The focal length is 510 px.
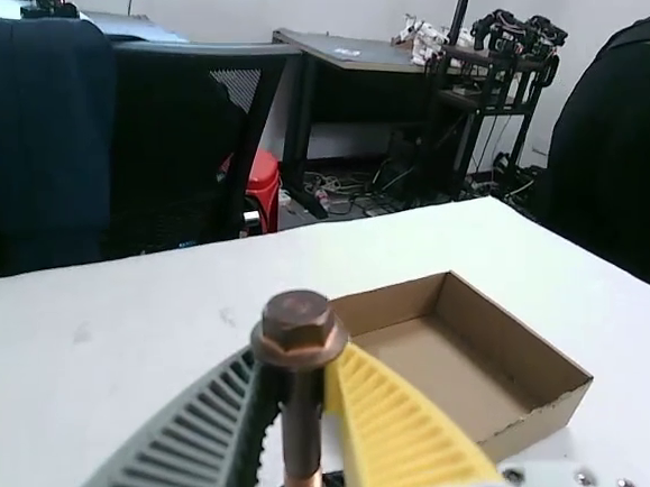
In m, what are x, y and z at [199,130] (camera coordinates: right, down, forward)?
(-0.211, -0.189, 0.850)

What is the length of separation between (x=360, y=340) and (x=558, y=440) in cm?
21.5

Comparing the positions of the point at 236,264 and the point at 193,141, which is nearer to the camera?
the point at 236,264

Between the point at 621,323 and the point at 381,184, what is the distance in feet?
7.22

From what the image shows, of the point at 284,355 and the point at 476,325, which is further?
the point at 476,325

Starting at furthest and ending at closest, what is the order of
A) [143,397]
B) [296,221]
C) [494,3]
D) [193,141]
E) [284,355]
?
1. [494,3]
2. [296,221]
3. [193,141]
4. [143,397]
5. [284,355]

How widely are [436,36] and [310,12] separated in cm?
63.5

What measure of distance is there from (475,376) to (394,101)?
7.930 ft

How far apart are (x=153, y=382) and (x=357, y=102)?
7.795 ft

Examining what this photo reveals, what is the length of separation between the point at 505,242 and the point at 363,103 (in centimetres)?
198.8

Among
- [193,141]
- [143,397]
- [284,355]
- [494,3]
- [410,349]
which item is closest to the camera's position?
[284,355]

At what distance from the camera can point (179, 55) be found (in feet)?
2.42

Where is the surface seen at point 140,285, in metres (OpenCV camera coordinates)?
(-0.214, 0.049, 0.590)

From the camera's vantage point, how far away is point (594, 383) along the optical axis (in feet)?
1.82

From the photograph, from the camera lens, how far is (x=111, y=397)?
0.44m

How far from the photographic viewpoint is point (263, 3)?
93.46 inches

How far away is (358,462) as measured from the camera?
0.282ft

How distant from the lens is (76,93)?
61.5cm

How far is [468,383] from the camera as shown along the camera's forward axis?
0.53 meters

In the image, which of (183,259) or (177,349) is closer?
(177,349)

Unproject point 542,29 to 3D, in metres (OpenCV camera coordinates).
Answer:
(0.973, -0.955, 2.271)

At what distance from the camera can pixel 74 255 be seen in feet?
2.33

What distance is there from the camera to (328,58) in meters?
2.12
